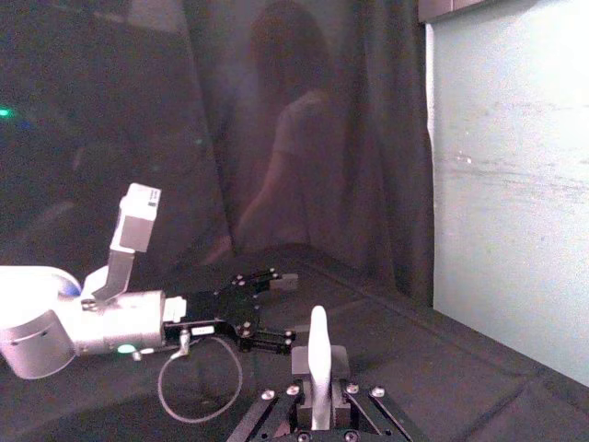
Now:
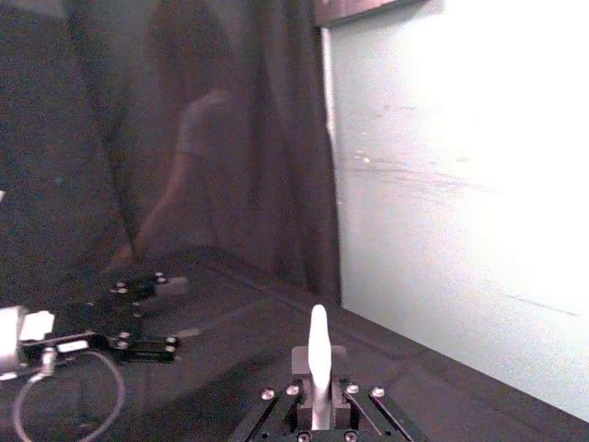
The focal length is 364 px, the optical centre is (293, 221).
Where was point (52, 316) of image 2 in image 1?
[185, 301]
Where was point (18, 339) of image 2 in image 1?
[161, 320]
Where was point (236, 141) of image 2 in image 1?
[331, 141]
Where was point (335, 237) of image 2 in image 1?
[428, 239]
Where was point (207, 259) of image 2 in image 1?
[300, 255]
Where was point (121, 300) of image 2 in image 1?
[240, 292]
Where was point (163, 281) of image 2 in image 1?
[276, 276]
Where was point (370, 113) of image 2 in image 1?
[475, 112]
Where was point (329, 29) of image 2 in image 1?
[433, 25]
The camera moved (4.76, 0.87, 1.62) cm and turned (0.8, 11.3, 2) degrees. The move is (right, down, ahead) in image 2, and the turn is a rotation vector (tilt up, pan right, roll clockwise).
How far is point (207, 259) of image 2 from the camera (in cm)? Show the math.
In image 1: (300, 255)
Lens distortion: small
Without the rotation = (300, 255) rotated by (-0.8, -11.3, -2) degrees = (229, 262)
Parallax in x = 229 - 207 = 22 px
Pixels from centre = 229 - 293 = -64 px
Depth = (focal length * move right - pixels from centre * move ahead) / parallax = (364 * 4.76 - (-64) * 1.62) / 22 = (1732.64 - (-103.68)) / 22 = 1836.32 / 22 = 83.5 cm
